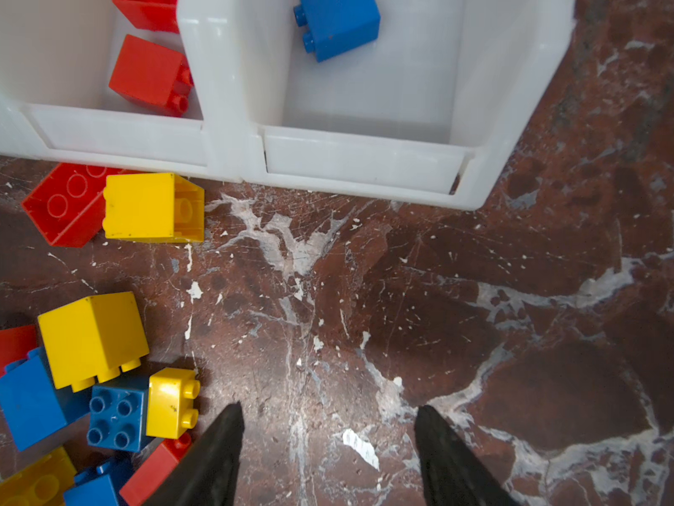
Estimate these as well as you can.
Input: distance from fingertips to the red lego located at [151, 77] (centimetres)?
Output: 19.2cm
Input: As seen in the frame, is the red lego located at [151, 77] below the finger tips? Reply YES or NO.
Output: NO
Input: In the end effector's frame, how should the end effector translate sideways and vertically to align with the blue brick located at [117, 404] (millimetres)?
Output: left by 116mm; down by 52mm
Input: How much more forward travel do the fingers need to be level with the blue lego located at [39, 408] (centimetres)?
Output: 3.8cm
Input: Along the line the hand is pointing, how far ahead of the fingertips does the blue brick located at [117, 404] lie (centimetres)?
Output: 4.2cm
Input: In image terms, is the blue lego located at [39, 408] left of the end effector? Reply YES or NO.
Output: YES
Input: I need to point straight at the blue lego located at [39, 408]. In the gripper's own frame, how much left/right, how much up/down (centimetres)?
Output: left by 15.5cm; down by 4.9cm
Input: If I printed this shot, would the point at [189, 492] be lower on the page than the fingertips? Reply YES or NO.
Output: YES
